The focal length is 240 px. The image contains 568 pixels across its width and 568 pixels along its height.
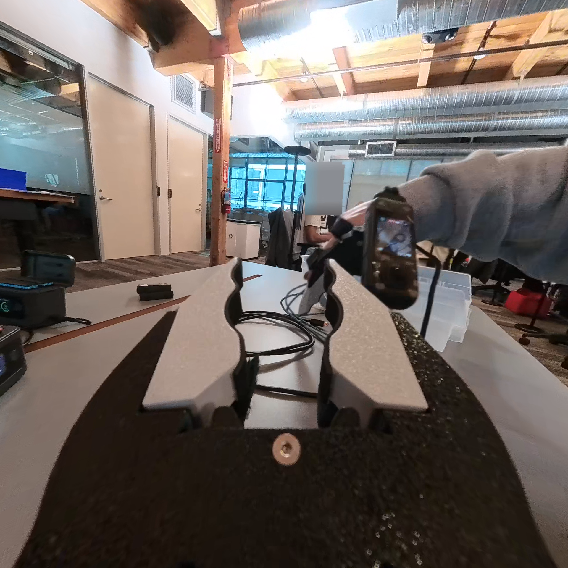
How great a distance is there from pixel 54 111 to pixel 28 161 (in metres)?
0.690

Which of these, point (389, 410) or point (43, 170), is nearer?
point (389, 410)

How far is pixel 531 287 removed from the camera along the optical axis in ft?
11.898

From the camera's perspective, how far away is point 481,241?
0.884 feet

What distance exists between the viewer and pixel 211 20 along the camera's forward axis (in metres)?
2.868

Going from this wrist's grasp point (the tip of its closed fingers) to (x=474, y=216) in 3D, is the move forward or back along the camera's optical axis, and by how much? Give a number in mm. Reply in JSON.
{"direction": "forward", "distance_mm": 103}

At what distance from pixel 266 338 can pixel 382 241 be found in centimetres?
21.6

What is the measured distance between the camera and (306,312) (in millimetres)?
341

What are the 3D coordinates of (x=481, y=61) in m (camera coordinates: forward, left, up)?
(3.545, -2.942, 3.307)

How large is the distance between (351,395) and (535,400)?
1.175 feet

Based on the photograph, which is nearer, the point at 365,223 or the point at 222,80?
the point at 365,223

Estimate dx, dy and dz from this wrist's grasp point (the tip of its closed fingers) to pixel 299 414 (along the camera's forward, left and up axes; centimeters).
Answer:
(6.7, -1.4, -13.5)

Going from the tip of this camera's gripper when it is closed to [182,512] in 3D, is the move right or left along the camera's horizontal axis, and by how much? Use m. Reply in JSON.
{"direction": "left", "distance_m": 0.018}

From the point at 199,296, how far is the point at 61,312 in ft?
1.184

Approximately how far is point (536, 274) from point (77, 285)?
10.736ft

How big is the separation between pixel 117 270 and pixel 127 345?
138.97 inches

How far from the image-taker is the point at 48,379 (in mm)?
226

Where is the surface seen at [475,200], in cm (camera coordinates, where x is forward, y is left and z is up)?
(24.9, -20.0, 8.7)

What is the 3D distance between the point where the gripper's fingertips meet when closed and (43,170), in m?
4.117

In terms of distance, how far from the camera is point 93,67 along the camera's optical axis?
2.994 metres

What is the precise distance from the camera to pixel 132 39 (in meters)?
3.311

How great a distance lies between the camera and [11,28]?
2.358 metres

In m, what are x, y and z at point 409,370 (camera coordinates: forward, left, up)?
(0.071, -0.037, -0.026)

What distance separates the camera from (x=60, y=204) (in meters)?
2.993

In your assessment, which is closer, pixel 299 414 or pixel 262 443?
pixel 262 443

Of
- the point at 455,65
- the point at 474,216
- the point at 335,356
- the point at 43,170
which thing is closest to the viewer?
the point at 335,356

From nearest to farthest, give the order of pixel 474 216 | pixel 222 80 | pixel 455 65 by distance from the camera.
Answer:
pixel 474 216
pixel 222 80
pixel 455 65
